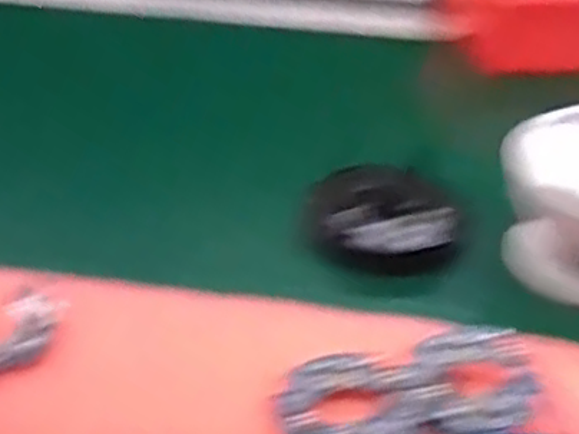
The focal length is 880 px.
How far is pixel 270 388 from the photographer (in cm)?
44.3

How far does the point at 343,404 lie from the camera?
0.43 meters

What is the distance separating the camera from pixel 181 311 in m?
0.49

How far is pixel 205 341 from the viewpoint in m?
0.47

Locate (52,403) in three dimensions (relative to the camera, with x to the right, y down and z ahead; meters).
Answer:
(-0.120, 0.094, 0.431)

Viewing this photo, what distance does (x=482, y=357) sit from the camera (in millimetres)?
459

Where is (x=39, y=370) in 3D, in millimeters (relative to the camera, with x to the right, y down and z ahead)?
(-132, 81, 448)

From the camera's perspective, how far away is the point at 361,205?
57.4 cm

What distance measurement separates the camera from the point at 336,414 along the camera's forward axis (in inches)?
16.77

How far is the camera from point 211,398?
44.0 centimetres

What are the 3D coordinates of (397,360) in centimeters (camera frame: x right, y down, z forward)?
(5.5, 7.5, 45.5)

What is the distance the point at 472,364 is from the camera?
1.486ft
